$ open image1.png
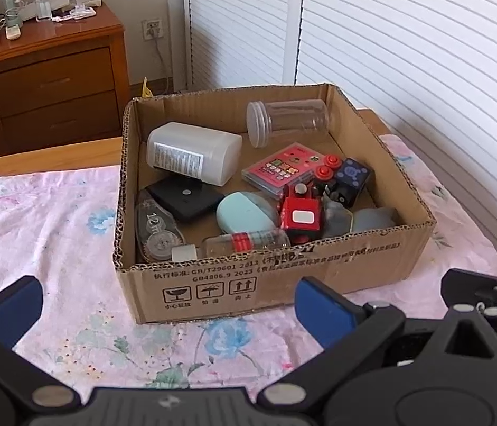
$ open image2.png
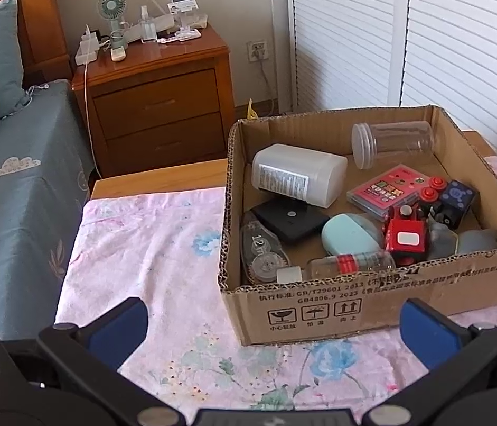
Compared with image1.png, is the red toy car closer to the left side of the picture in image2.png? No
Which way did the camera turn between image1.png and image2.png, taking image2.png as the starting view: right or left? Right
